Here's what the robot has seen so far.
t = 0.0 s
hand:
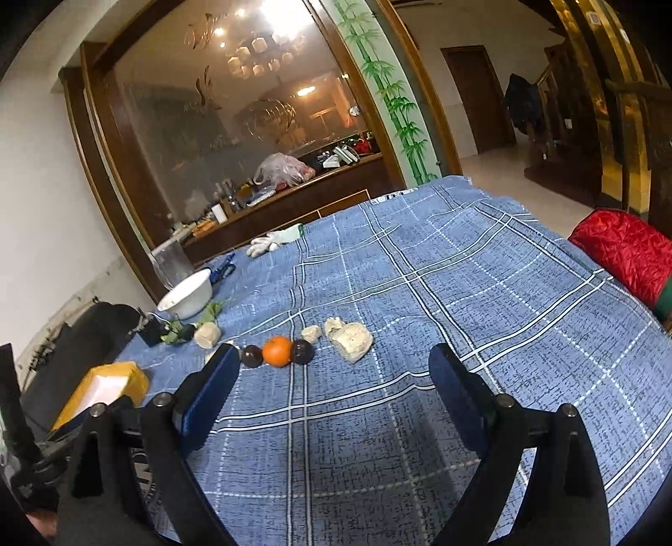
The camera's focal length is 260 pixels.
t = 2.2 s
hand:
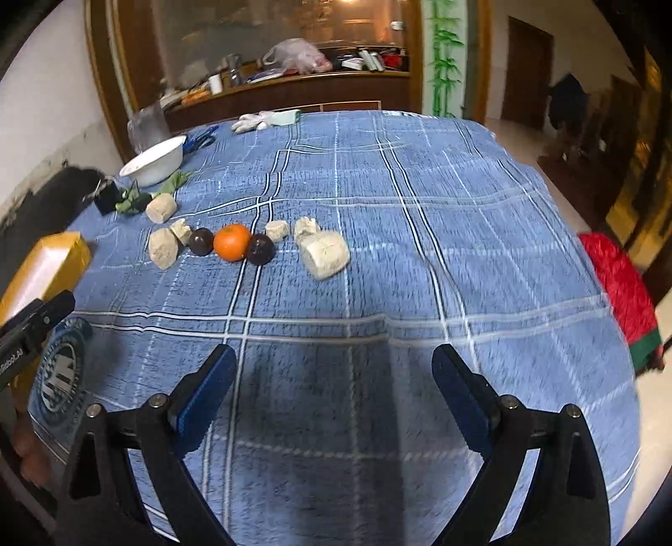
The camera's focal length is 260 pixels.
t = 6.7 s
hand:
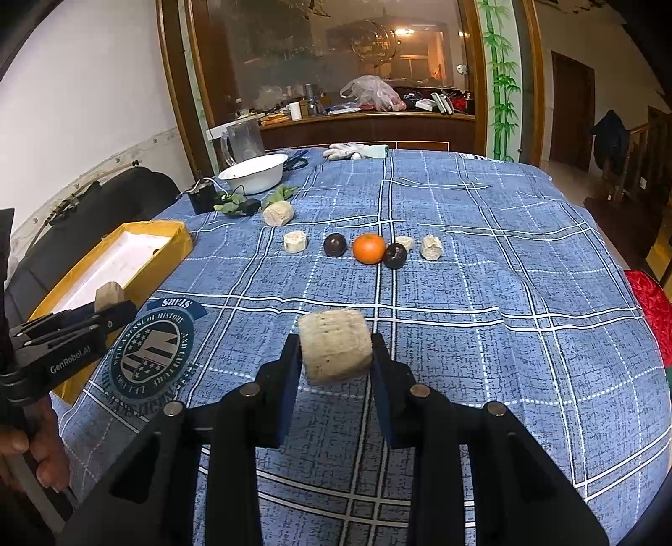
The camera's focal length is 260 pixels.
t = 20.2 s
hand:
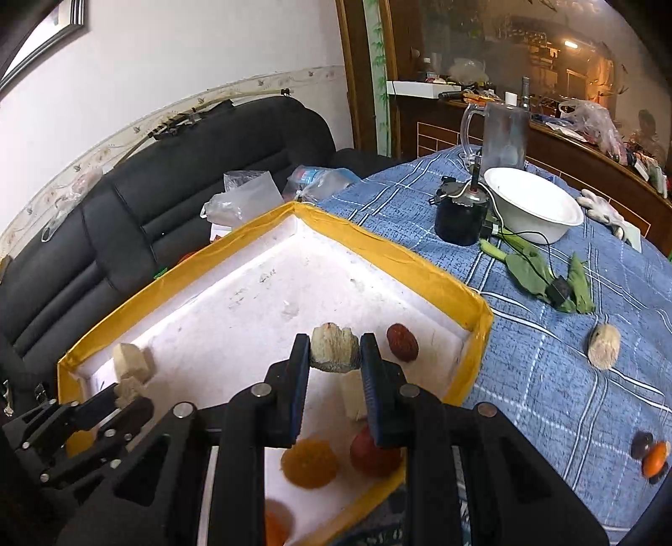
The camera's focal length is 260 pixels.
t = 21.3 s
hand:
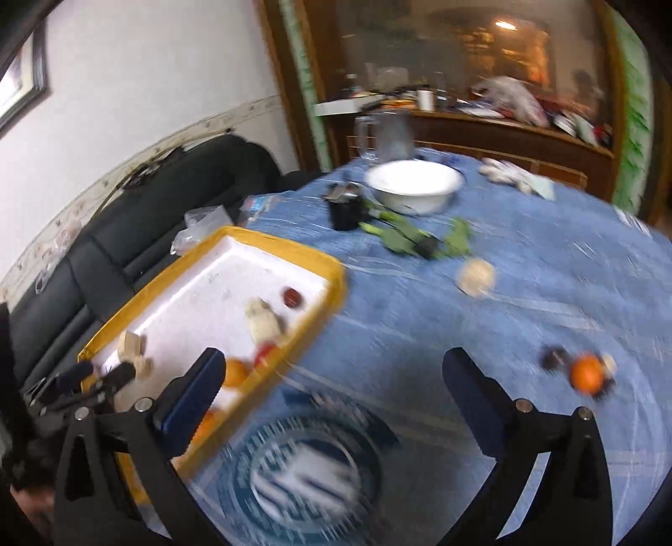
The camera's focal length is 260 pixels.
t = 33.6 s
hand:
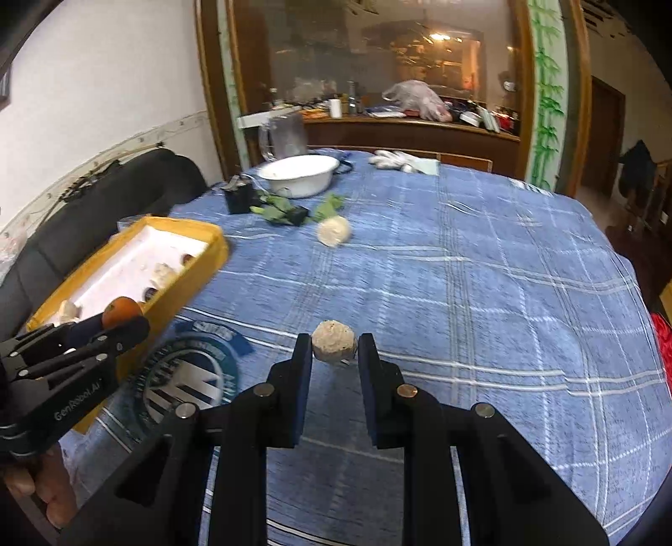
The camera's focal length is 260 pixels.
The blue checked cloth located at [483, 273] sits 26.6 cm from the camera.
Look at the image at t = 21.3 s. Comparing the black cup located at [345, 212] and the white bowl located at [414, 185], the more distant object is the white bowl.
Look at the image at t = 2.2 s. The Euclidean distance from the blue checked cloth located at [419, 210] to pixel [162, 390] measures 27.8 cm.
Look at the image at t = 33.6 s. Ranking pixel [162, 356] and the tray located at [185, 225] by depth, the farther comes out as the tray located at [185, 225].
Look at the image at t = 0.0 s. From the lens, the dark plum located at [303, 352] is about 25.3 cm away.
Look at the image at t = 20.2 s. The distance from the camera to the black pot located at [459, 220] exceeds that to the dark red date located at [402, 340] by 6.8 cm.
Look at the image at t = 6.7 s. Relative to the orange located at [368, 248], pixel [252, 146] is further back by 29.1 cm.
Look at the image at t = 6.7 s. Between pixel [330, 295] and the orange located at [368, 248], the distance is 6.3 cm.
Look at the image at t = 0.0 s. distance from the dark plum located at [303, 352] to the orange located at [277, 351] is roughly 2.9 cm
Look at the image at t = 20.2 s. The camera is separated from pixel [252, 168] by 87.7 cm.
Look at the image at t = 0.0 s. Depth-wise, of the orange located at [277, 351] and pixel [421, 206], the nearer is the orange located at [277, 351].
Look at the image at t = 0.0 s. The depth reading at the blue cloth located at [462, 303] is 23.8 cm.
